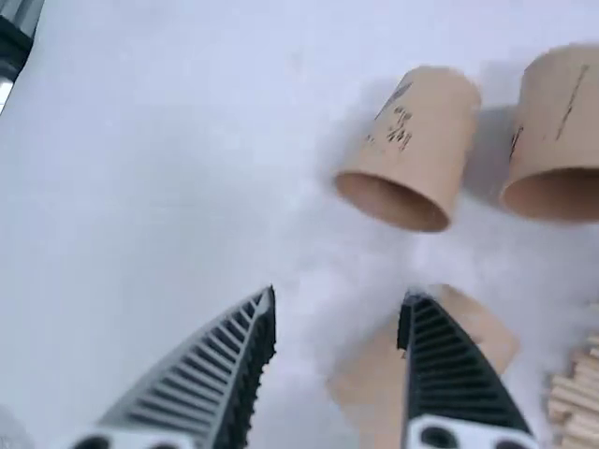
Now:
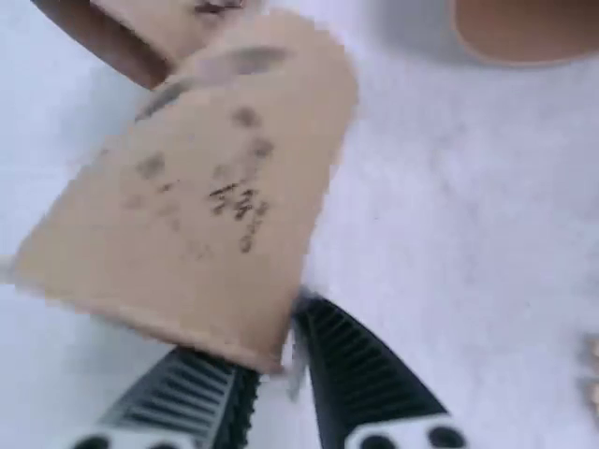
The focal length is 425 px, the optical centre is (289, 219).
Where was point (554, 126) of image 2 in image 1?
[535, 258]
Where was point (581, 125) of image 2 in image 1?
[550, 261]
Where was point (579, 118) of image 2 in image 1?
[549, 256]
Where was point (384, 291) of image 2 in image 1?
hidden
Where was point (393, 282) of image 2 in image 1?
hidden
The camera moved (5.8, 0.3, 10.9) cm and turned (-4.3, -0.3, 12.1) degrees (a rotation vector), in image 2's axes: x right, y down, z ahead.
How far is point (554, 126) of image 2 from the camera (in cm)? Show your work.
Match in image 1: (535, 258)
Lens distortion: small
Without the rotation = (535, 258) rotated by (4.3, 0.3, -12.1) degrees = (537, 174)
Parallax in y = 174 − 126 = 48 px
Pixels from centre = 174 − 219 = -45 px
Depth = (focal length × move down − pixels from centre × move ahead) ÷ parallax = (425 × 0.3 − (-45) × 10.9) ÷ 48 = (127.5 − (-490.5)) ÷ 48 = 618 ÷ 48 = 12.9 cm
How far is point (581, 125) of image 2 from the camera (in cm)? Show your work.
Match in image 1: (550, 261)
Lens distortion: small
Without the rotation = (550, 261) rotated by (4.3, 0.3, -12.1) degrees = (553, 173)
Parallax in y = 173 − 125 = 48 px
Pixels from centre = 173 − 219 = -46 px
Depth = (focal length × move down − pixels from centre × move ahead) ÷ parallax = (425 × 0.3 − (-46) × 10.9) ÷ 48 = (127.5 − (-501.4)) ÷ 48 = 628.9 ÷ 48 = 13.1 cm
